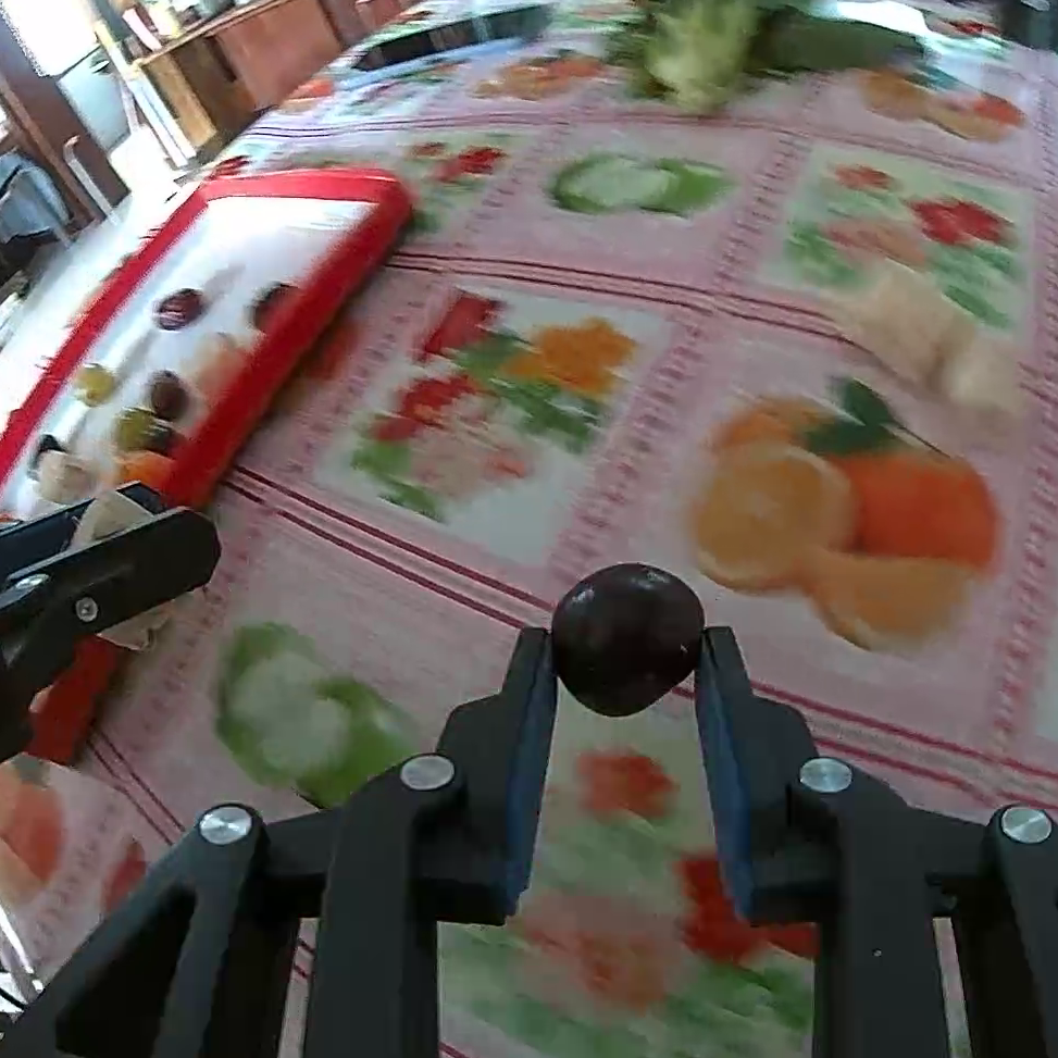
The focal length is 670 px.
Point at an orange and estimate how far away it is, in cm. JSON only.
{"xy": [770, 503], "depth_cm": 18.4}
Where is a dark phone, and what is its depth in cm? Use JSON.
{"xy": [522, 22], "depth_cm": 40.7}
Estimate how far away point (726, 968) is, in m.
0.123
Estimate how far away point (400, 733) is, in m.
0.169
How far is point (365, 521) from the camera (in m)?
0.209
